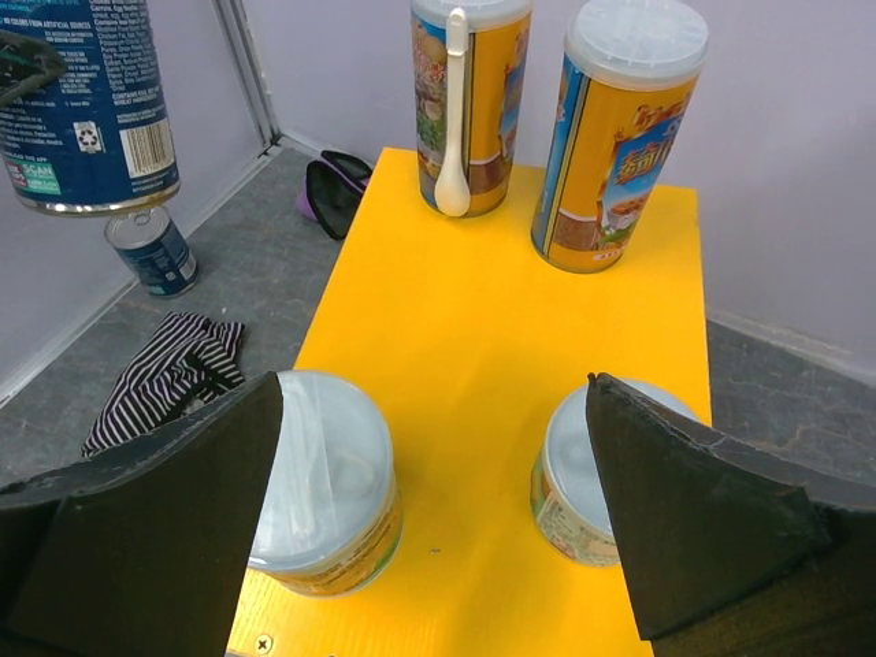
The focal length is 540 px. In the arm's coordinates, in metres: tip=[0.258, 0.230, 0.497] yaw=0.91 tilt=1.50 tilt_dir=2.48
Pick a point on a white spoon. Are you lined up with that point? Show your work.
White spoon: pixel (452, 188)
Spot straight below the gripper: (439, 527)
Error right in the image ≈ 0.011 m
Error up in the image ≈ 0.199 m
Image right, in the arm's axes = (cos(yaw), sin(yaw)) = (cos(0.91), sin(0.91)) = (0.614, 0.790)
Image up, in the arm's axes = (-sin(yaw), cos(yaw)) = (-0.790, 0.614)
Move = error right * image right + error up * image up = 0.011 * (0.614, 0.790) + 0.199 * (-0.790, 0.614) = (-0.150, 0.131) m
Target = tip + move = (0.258, 0.230) + (-0.150, 0.131) = (0.108, 0.361) m
Length of the move = sqrt((-0.150)^2 + 0.131^2) = 0.199 m
Lined up (within 0.02 m)? 0.199 >= 0.02, so no
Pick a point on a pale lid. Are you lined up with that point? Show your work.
Pale lid: pixel (631, 44)
Spot straight below the gripper: (439, 527)
Error right in the image ≈ 0.091 m
Error up in the image ≈ 0.168 m
Image right, in the arm's axes = (cos(yaw), sin(yaw)) = (cos(0.91), sin(0.91)) = (0.614, 0.790)
Image up, in the arm's axes = (-sin(yaw), cos(yaw)) = (-0.790, 0.614)
Move = error right * image right + error up * image up = 0.091 * (0.614, 0.790) + 0.168 * (-0.790, 0.614) = (-0.077, 0.175) m
Target = tip + move = (0.258, 0.230) + (-0.077, 0.175) = (0.181, 0.405) m
Length of the move = sqrt((-0.077)^2 + 0.175^2) = 0.191 m
Lined up (within 0.02 m)? 0.191 >= 0.02, so no
